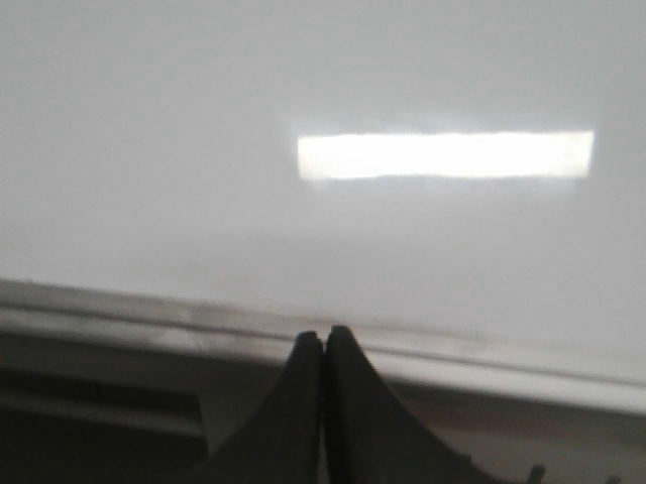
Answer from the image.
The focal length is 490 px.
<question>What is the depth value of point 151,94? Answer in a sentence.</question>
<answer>It's about 8.5 inches away.</answer>
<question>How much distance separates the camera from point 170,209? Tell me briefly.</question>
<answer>Somewhere near 8.0 inches.</answer>
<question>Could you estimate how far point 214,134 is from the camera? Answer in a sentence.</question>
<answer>I'd estimate 8.2 inches.</answer>
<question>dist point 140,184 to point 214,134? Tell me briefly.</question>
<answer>Around 1.4 inches.</answer>
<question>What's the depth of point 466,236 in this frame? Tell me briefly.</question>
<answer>Around 7.5 inches.</answer>
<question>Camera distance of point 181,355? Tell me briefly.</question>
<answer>Around 7.5 inches.</answer>
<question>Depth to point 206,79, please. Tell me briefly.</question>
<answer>Around 8.5 inches.</answer>
